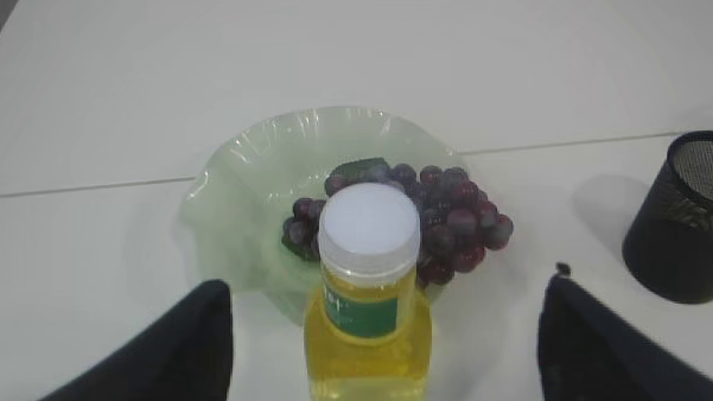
### Q: lateral offset of the bottle located at column 368, row 329 from the end effector's fingertips. [mm]
left 7

### Teleop check — nudging the hand 44 mm forward, would it still be short of the bottle located at column 368, row 329? (Y/N)
Y

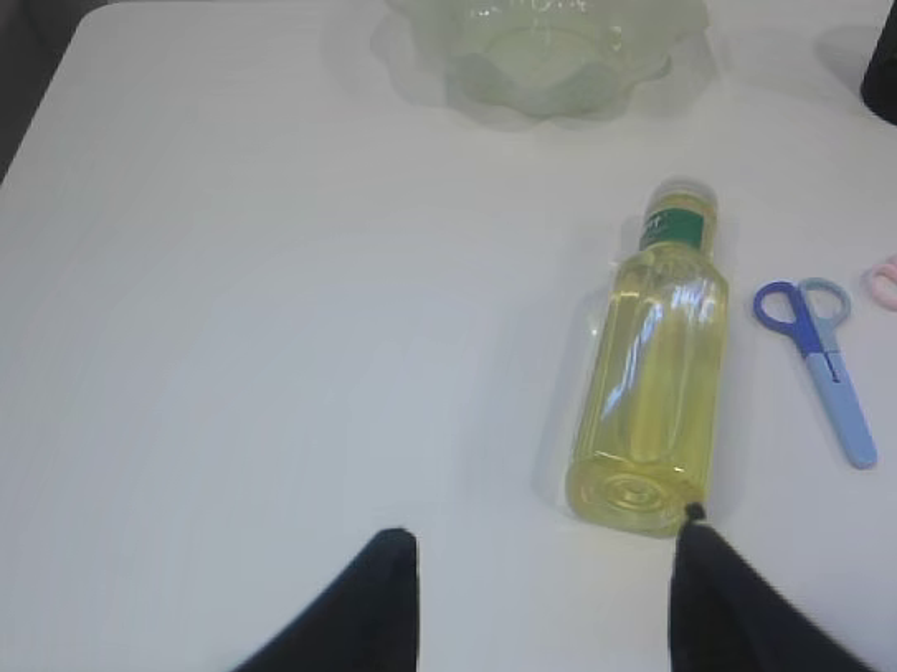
### Q: lateral offset of the bottle located at column 648, row 421 from the end effector's fingertips. [mm]
right 48

### Teleop check — nudging the hand 500 mm forward, would it still be short of the bottle located at column 648, row 421? (Y/N)
N

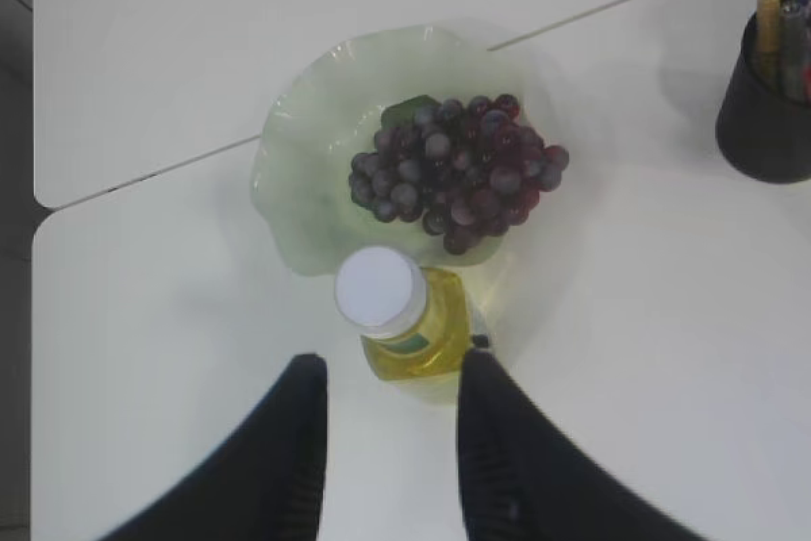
### Q: lateral offset of the pen holder located at column 761, row 130 from the end effector's fingertips. [mm]
right 232

### Teleop check — nudging the hand 500 mm forward, would it still be short of the grape located at column 506, row 181? (Y/N)
N

